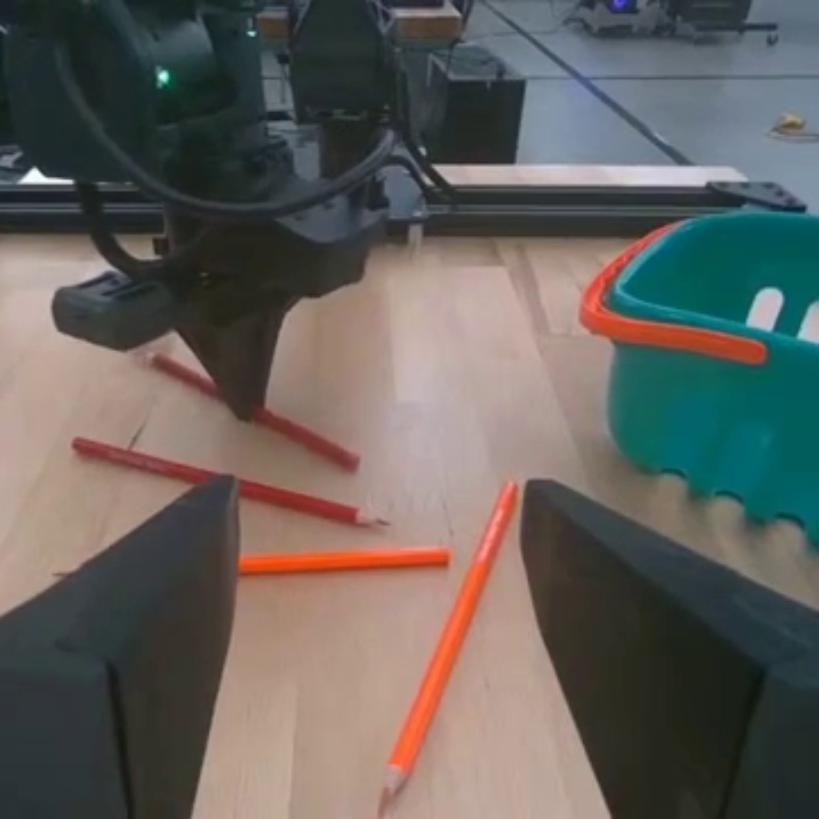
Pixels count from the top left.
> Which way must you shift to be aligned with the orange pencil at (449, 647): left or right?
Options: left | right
right
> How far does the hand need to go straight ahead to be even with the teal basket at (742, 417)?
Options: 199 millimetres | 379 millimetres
199 millimetres
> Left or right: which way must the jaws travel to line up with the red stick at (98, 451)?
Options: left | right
left
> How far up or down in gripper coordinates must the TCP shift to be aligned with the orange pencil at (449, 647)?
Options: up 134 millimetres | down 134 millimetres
down 134 millimetres
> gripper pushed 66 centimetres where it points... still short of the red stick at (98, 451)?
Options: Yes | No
No
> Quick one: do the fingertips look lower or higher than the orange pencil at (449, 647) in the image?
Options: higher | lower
higher
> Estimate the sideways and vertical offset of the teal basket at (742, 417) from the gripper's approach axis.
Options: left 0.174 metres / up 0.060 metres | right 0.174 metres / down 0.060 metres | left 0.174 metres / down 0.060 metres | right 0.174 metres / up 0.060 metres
right 0.174 metres / down 0.060 metres
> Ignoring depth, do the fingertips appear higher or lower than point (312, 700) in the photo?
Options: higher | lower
higher
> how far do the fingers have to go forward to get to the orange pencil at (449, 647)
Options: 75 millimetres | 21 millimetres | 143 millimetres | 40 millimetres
143 millimetres
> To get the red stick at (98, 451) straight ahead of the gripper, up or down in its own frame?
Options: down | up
down
